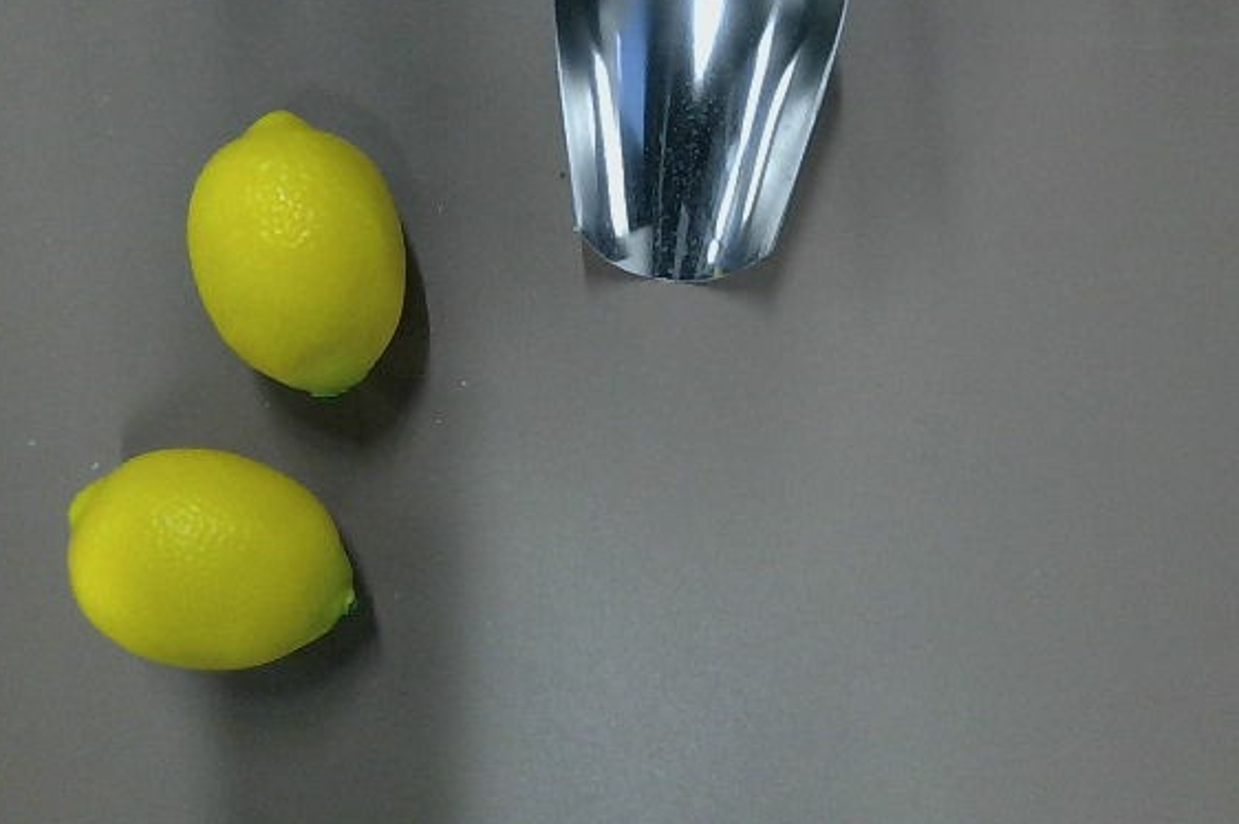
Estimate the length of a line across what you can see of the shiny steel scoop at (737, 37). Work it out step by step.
Physical size ~ 9.4 cm
Endpoints: (558, 37), (838, 37)
Size in pixels = 838 - 558 = 280 px
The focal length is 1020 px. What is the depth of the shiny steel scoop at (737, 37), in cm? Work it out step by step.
Depth = focal length * physical size / size in pixels = 1020 * 9.4 / 280 = 34.2 cm
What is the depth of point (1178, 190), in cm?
38.0
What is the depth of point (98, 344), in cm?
37.1
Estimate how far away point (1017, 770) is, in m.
0.381
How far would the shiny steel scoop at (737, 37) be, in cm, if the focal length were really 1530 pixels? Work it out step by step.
Depth = focal length * physical size / size in pixels = 1530 * 9.4 / 280 = 51.4 cm
